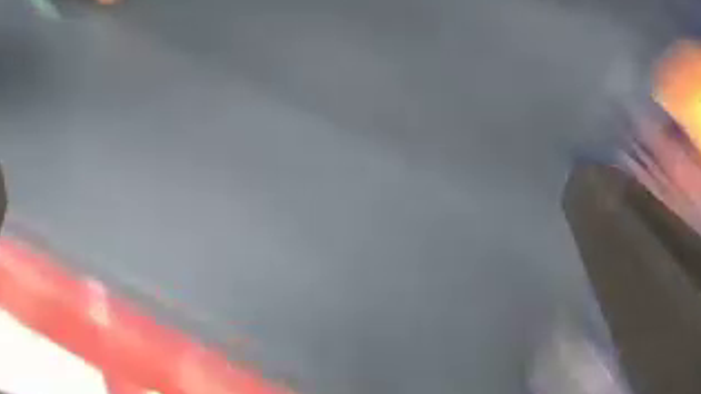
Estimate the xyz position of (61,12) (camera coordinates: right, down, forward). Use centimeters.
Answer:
(-15.9, -10.2, 38.1)

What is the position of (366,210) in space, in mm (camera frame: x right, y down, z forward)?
(5, 6, 337)

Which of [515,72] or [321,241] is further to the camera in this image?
[515,72]

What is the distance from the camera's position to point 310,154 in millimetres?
350

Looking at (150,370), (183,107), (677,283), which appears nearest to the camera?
(677,283)

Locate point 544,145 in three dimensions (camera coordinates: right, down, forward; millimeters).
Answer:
(92, -25, 381)

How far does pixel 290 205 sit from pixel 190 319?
0.072 meters

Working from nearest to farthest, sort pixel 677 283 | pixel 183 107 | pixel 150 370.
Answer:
1. pixel 677 283
2. pixel 150 370
3. pixel 183 107

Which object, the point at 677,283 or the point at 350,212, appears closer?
the point at 677,283

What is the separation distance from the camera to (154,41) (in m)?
0.379

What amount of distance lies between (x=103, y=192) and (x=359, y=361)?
0.441ft

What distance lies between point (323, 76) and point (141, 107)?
0.096 meters

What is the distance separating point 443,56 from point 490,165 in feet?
0.250

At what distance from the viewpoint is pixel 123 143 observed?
0.335m

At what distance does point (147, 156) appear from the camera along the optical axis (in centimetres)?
33.2

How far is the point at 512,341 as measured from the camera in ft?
1.018

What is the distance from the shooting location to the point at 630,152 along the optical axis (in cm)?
32.9

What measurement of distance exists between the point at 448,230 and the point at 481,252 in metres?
0.017

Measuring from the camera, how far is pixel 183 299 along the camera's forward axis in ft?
0.957

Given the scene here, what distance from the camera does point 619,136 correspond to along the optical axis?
340 mm

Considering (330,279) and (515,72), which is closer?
(330,279)

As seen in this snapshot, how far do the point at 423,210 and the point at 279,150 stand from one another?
7.3 centimetres

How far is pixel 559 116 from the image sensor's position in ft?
1.296
